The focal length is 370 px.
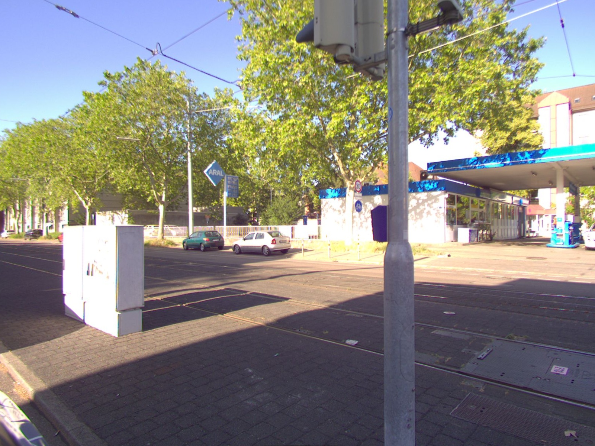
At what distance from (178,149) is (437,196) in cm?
2562

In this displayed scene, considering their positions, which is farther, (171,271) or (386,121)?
(171,271)

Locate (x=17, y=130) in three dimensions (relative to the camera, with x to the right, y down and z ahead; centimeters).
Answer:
(-3790, -1217, 5034)

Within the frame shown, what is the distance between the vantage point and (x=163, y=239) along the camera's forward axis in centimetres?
3234

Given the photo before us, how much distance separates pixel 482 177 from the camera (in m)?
25.4

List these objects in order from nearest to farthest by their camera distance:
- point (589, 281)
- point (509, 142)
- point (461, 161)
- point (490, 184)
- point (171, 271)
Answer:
1. point (589, 281)
2. point (171, 271)
3. point (461, 161)
4. point (490, 184)
5. point (509, 142)

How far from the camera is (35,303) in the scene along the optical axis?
6945 mm

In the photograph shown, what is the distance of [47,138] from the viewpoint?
3934 centimetres

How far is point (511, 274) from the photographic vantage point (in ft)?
39.2

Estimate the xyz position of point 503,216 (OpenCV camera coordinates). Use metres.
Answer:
(18.65, -0.60, 33.50)

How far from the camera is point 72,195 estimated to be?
42439 millimetres

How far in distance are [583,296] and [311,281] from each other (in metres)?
5.65

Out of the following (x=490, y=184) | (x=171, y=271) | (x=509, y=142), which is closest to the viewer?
(x=171, y=271)

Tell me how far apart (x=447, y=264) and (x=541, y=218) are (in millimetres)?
41638

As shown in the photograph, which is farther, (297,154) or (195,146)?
(195,146)

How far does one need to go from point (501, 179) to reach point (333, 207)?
12.1 metres

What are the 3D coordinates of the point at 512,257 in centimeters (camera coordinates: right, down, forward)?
(962, 149, 1656)

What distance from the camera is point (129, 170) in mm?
35902

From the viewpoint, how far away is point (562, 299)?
6.87 m

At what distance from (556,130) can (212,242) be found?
48462 mm

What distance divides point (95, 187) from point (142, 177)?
28.7 feet

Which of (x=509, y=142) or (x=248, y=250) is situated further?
(x=509, y=142)

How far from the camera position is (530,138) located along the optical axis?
47802 millimetres
